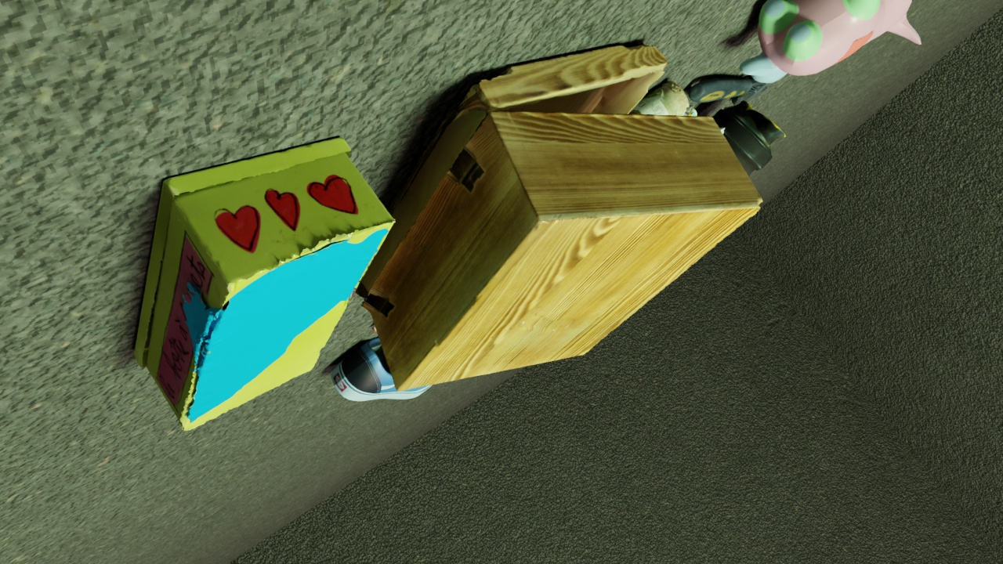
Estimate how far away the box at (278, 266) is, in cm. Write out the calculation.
Edge pixels: (343, 139), (185, 429)
True size across the view ≈ 22.5 cm
Size in the image = sqrt((343 - 185)^2 + (429 - 139)^2) = 330 px
Focal length ≈ 720 px
Distance from the camera = focal length * true size / size in the image = 720 * 22.5 / 330 = 49.1 cm
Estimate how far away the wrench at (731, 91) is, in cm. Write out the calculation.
Edge pixels: (686, 89), (766, 88)
True size across the view ≈ 10.4 cm
Size in the image = sqrt((766 - 686)^2 + (89 - 88)^2) = 80 px
Distance from the camera = focal length * true size / size in the image = 720 * 10.4 / 80 = 93.6 cm
